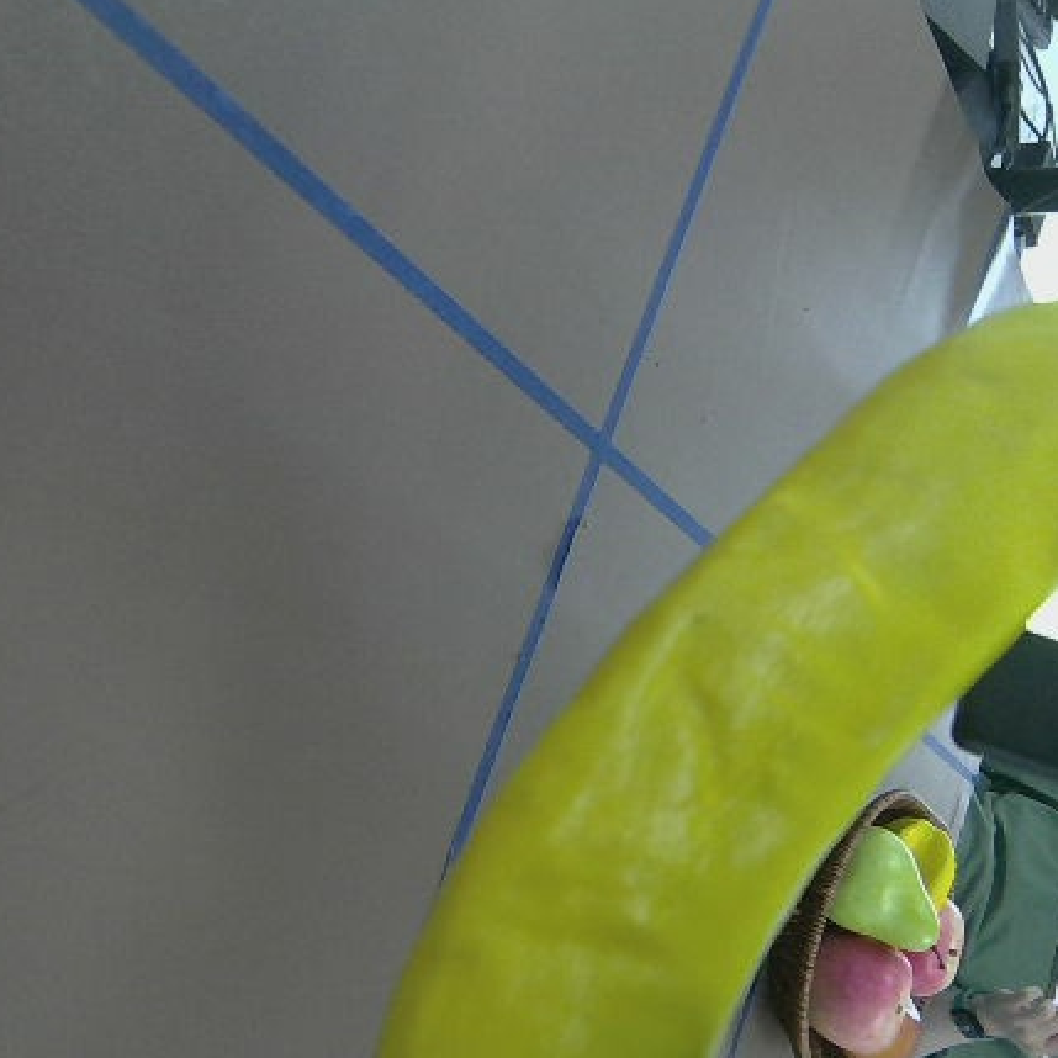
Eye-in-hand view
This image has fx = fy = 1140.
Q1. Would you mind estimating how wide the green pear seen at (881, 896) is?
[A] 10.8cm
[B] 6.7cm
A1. B

